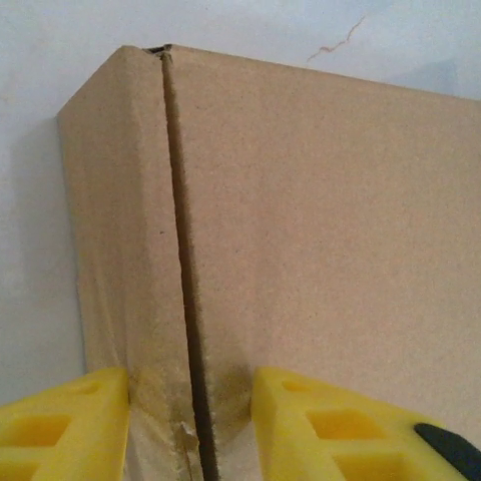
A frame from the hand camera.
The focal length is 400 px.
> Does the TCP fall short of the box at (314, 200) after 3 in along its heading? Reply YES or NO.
NO.
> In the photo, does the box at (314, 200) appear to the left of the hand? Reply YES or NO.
NO.
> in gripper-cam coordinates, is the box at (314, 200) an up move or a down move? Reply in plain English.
The gripper, to aim squarely at the box at (314, 200), must move in the image up.
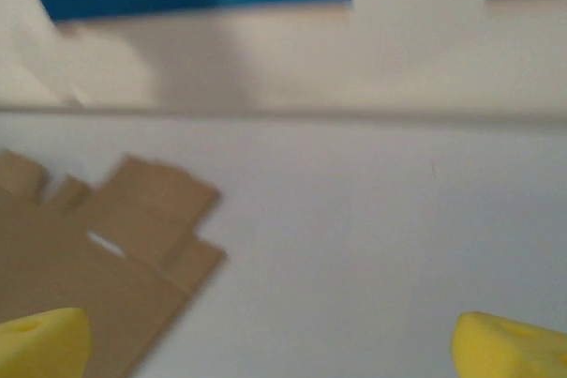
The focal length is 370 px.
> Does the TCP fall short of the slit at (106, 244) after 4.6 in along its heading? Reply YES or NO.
YES.
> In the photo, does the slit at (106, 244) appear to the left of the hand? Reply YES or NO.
YES.
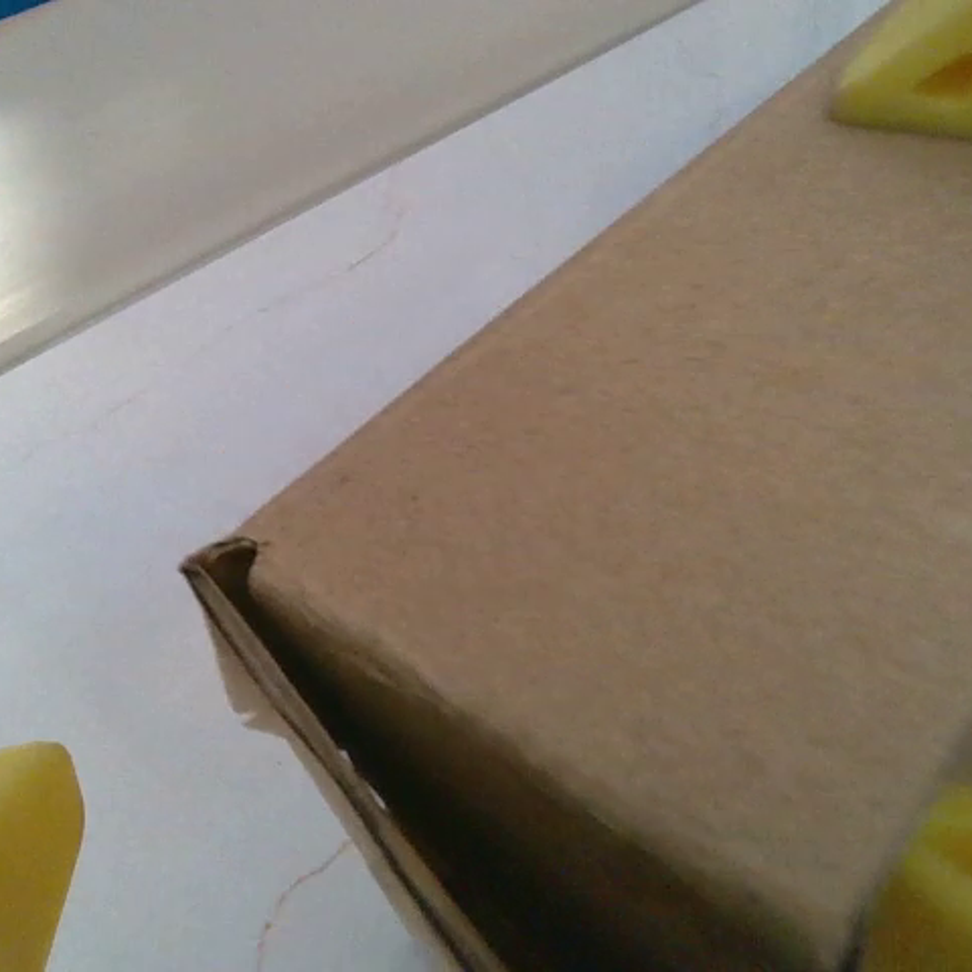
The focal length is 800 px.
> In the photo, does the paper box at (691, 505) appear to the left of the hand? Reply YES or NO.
NO.
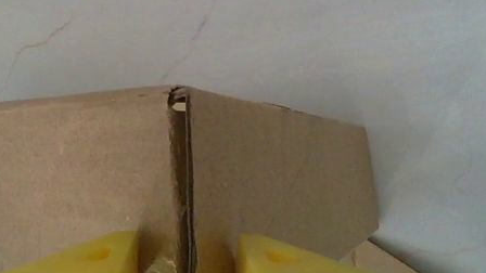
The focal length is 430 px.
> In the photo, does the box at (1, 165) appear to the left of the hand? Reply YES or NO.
YES.
